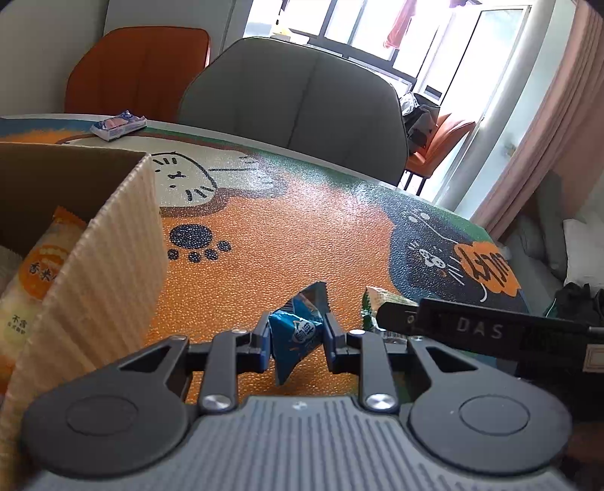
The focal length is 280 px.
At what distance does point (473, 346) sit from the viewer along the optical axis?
0.348ft

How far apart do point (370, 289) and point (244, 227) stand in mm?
124

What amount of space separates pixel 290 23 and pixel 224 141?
2.866 meters

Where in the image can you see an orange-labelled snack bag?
[35,280]

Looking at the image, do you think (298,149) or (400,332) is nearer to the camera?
(400,332)

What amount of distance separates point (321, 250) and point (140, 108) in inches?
27.78

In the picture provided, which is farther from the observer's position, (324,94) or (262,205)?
(324,94)

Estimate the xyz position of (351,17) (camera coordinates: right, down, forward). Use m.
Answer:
(0.539, -2.422, 2.103)

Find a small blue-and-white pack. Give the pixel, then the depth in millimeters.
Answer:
(118, 124), 308 millimeters

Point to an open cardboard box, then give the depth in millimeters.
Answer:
(102,257), 80 millimeters

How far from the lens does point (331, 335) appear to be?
0.114 meters

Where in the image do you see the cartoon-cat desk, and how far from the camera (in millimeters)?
[287, 226], 273 millimeters

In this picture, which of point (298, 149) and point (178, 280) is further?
point (298, 149)

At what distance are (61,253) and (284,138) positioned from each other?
545mm

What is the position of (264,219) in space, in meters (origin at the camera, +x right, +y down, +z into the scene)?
(-0.033, -0.033, 0.271)

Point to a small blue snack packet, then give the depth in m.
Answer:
(296, 333), 0.130 m

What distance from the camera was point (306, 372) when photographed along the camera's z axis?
0.170 meters

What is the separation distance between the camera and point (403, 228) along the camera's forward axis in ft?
1.121

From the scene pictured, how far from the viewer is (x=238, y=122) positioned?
52.6 cm

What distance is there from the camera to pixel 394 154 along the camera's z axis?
20.68 inches

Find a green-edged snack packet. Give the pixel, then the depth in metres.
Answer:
(373, 299), 0.212 metres

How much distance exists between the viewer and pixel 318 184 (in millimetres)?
353

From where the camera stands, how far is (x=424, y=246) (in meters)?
0.329
